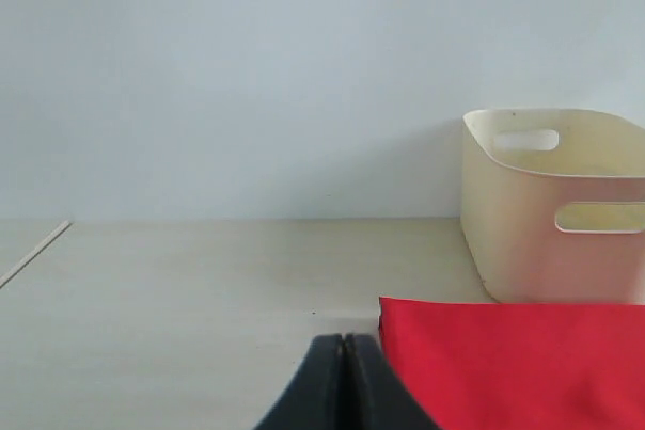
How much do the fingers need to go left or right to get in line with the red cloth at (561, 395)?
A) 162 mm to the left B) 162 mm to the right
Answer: B
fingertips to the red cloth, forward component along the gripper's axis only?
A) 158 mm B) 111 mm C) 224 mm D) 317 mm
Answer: C
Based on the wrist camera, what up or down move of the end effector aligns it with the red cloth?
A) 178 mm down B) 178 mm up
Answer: A
